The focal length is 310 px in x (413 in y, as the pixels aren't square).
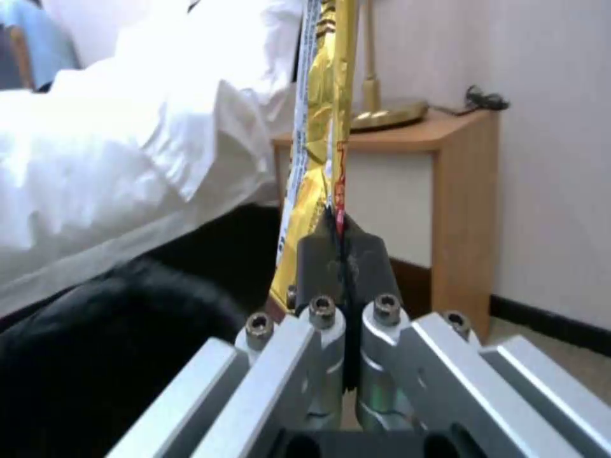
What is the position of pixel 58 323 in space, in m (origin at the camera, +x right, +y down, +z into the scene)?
(-0.171, 0.050, 0.213)

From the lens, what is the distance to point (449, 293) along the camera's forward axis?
560mm

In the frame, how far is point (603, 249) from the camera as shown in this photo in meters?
0.670

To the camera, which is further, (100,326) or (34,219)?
(34,219)

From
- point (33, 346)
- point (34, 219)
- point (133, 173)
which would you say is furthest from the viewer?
point (133, 173)

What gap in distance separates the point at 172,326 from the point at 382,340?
0.626 feet

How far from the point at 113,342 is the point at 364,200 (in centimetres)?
44.5

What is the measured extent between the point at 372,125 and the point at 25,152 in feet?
1.856

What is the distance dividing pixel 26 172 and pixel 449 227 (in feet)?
2.194

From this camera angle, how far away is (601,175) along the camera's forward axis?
0.646 meters

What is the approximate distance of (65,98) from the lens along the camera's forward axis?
51.4 cm

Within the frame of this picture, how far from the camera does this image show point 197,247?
72.3 cm

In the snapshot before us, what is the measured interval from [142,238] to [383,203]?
45.2cm

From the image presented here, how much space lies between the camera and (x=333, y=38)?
0.140 m

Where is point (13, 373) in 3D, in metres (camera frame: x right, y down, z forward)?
(-0.193, 0.072, 0.204)

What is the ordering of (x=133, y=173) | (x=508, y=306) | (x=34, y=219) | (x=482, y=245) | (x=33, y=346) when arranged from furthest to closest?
(x=508, y=306), (x=482, y=245), (x=133, y=173), (x=34, y=219), (x=33, y=346)

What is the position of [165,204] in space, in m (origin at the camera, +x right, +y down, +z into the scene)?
(-0.268, -0.034, 0.592)

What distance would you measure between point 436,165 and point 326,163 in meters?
0.384

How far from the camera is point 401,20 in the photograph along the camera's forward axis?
86.5 cm

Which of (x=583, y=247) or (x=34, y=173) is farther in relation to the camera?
(x=583, y=247)

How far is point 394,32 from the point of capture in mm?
885

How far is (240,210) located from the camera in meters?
0.796

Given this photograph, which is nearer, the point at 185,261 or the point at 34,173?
the point at 34,173
